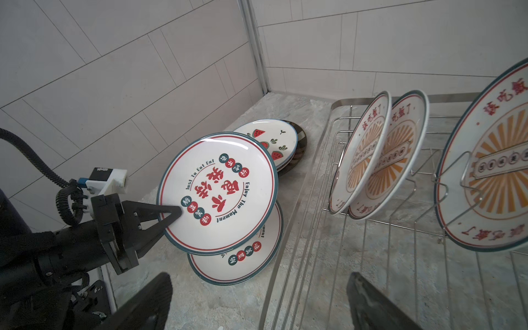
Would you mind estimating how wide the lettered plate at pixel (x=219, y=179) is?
about 0.177 m
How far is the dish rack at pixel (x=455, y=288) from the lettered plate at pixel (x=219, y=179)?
about 0.354 m
